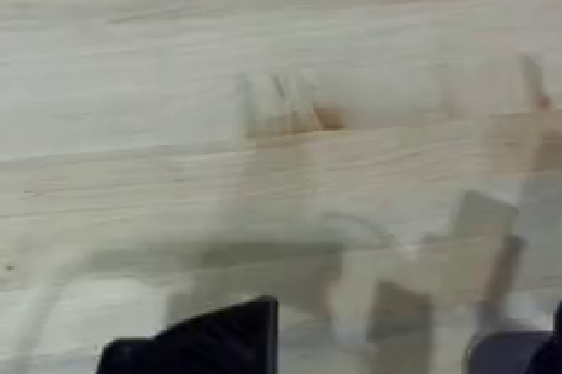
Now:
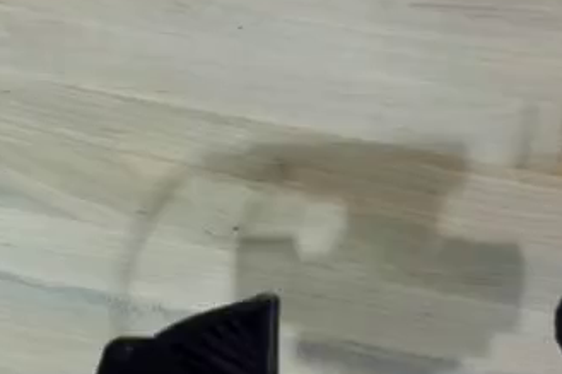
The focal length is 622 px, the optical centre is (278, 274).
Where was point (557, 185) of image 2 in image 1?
[289, 142]
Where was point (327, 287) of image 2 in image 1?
[116, 296]
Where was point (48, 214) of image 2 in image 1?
out of view
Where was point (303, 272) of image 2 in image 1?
[94, 288]
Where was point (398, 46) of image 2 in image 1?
[111, 61]
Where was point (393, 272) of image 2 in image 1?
[173, 262]
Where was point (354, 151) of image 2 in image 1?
[101, 163]
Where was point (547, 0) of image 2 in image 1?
out of view
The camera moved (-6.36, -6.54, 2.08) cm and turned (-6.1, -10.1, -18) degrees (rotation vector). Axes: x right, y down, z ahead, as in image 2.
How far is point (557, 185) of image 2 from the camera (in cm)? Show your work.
Same point in image 1: (289, 142)
Lens distortion: small
Corrected for the turn = (289, 142) rotated by (6.1, 10.1, 18) degrees = (454, 96)
Shift in x = 454 - 557 = -103 px
Pixels from centre = 454 - 278 = 176 px
Depth = (focal length · move right - pixels from centre · move ahead) / shift = (622 · (-6.36) - 176 · 2.08) / (-103) = (-3955.92 - 366.08) / (-103) = -4322 / (-103) = 42.0 cm
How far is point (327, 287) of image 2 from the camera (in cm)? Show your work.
Same point in image 1: (116, 296)
Lens distortion: small
Corrected for the turn = (116, 296) rotated by (6.1, 10.1, 18) degrees = (238, 198)
Shift in x = 238 - 327 = -89 px
Pixels from centre = 238 - 278 = -40 px
Depth = (focal length · move right - pixels from centre · move ahead) / shift = (622 · (-6.36) - (-40) · 2.08) / (-89) = (-3955.92 - (-83.2)) / (-89) = -3872.72 / (-89) = 43.5 cm
